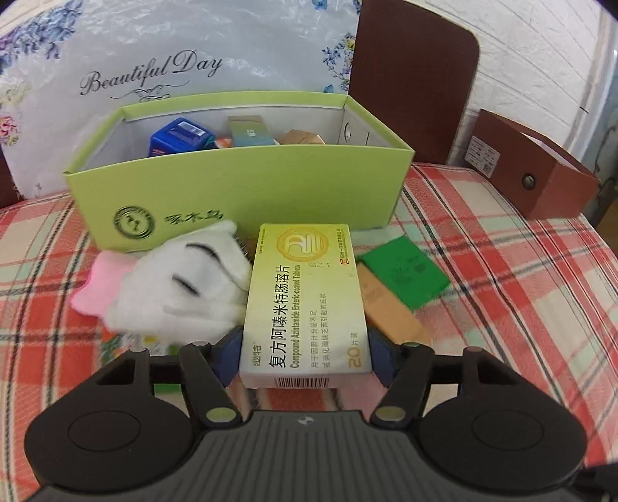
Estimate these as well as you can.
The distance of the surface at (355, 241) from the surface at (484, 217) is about 0.21 m.
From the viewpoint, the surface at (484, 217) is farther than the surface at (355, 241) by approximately 0.06 m.
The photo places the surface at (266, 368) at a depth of 0.12 m.
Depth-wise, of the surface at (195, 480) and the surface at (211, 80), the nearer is the surface at (195, 480).
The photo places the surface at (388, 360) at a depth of 0.11 m.
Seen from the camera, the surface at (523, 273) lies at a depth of 0.27 m.
